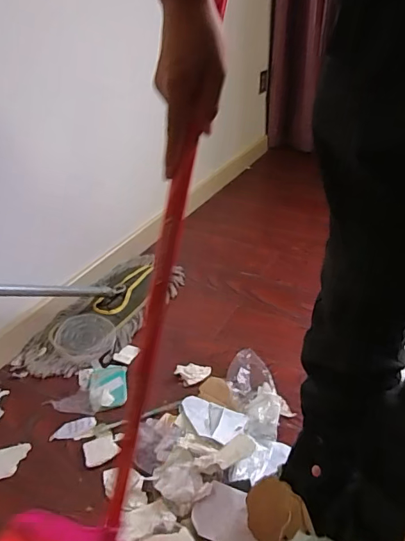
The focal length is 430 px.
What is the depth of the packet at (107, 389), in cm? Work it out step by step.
Edges: (108, 365), (108, 409)
True size ≈ 9.3 cm
Size in the image = 409 - 365 = 44 px
Depth = focal length × true size / size in the image = 430 × 9.3 / 44 = 90.9 cm
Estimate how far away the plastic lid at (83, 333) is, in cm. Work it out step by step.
Edges: (53, 335), (115, 335)
True size ≈ 14.6 cm
Size in the image = 115 - 53 = 62 px
Depth = focal length × true size / size in the image = 430 × 14.6 / 62 = 101.3 cm
